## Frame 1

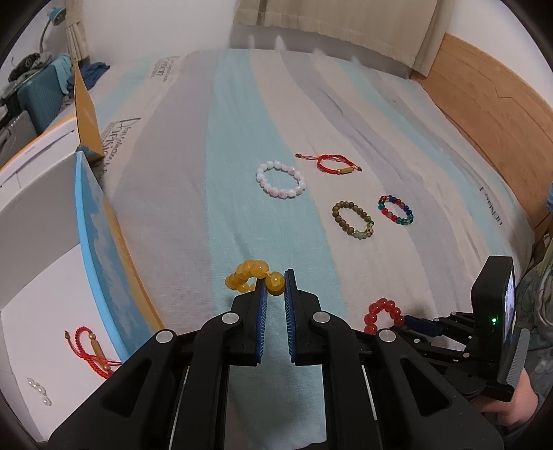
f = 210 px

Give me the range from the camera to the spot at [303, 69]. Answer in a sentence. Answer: I'd estimate 27.9 inches.
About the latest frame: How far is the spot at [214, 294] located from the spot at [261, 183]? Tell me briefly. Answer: Looks like 6.4 inches.
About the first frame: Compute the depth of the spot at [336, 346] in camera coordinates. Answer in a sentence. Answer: I'd estimate 2.3 inches.
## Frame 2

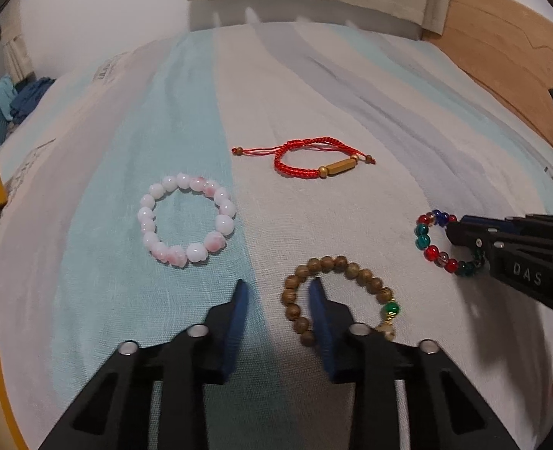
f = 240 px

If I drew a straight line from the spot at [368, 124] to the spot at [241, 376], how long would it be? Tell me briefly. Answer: 10.5 inches
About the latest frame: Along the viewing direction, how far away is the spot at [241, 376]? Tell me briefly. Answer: Roughly 3.6 inches.
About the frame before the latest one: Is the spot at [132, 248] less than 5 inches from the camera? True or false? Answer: False
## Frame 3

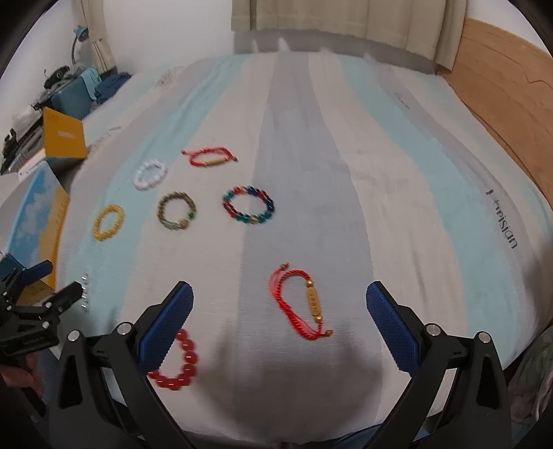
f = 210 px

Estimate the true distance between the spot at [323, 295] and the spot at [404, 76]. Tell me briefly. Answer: About 44.9 inches.
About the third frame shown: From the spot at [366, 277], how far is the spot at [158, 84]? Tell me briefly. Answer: Estimated: 42.8 inches.
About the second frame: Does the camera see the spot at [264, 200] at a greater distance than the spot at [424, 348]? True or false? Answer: True
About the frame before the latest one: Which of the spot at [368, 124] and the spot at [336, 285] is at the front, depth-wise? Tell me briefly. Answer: the spot at [336, 285]
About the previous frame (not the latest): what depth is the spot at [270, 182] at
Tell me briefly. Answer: 6.6 inches or so.
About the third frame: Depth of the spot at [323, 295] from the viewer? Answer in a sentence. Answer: Its depth is about 8.2 inches.
